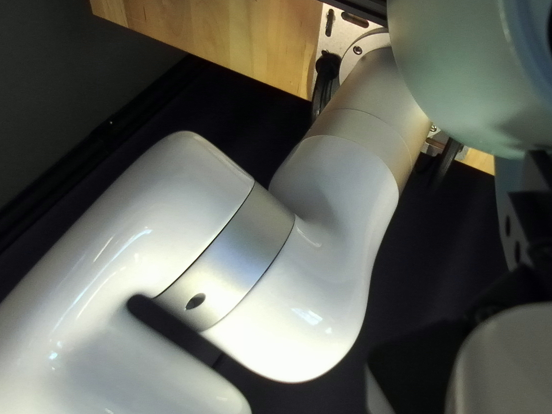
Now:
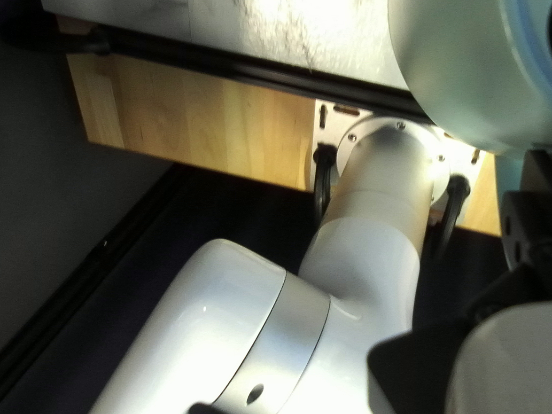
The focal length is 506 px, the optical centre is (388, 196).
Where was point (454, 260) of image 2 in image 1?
[459, 195]
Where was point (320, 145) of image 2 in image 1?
[324, 53]
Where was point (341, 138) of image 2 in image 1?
[346, 49]
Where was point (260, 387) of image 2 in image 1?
[201, 296]
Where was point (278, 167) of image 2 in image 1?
[280, 71]
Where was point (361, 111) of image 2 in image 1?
[370, 23]
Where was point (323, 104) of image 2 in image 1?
[331, 9]
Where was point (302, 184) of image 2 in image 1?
[304, 93]
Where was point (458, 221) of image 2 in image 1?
[459, 156]
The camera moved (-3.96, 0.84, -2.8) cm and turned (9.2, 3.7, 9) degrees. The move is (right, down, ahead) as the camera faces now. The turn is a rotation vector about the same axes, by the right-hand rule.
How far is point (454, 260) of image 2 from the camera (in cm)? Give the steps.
Same point in image 1: (459, 195)
Lens distortion: small
Without the rotation = (459, 195) rotated by (-9.2, -3.7, -9) degrees = (432, 268)
Parallax in x = 432 - 454 = -22 px
Pixels from centre = 432 - 388 = 44 px
Depth = (focal length * move right - pixels from centre * move ahead) / parallax = (506 * (-3.96) - 44 * (-2.8)) / (-22) = (-2003.76 - (-123.2)) / (-22) = -1880.56 / (-22) = 85.5 cm
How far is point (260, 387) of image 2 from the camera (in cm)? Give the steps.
Same point in image 1: (201, 296)
Lens distortion: small
Without the rotation = (201, 296) rotated by (-9.2, -3.7, -9) degrees = (178, 421)
Parallax in x = 178 - 260 = -82 px
Pixels from centre = 178 - 388 = -210 px
Depth = (focal length * move right - pixels from centre * move ahead) / parallax = (506 * (-3.96) - (-210) * (-2.8)) / (-82) = (-2003.76 - 588) / (-82) = -2591.76 / (-82) = 31.6 cm
